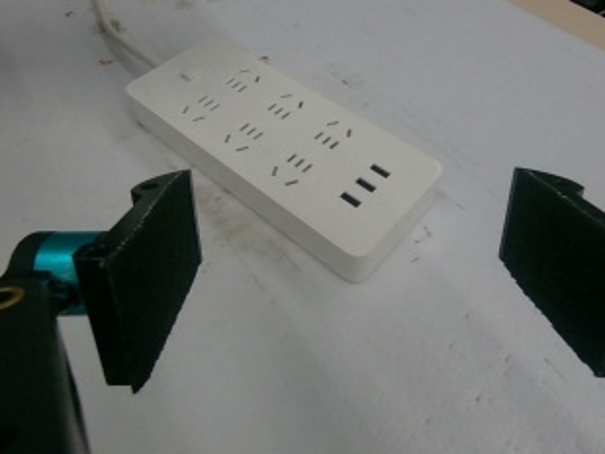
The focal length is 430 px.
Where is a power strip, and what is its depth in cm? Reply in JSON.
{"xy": [327, 175], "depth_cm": 25.1}
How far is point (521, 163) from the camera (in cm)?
29.4
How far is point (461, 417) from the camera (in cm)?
20.1
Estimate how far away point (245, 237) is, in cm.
26.1
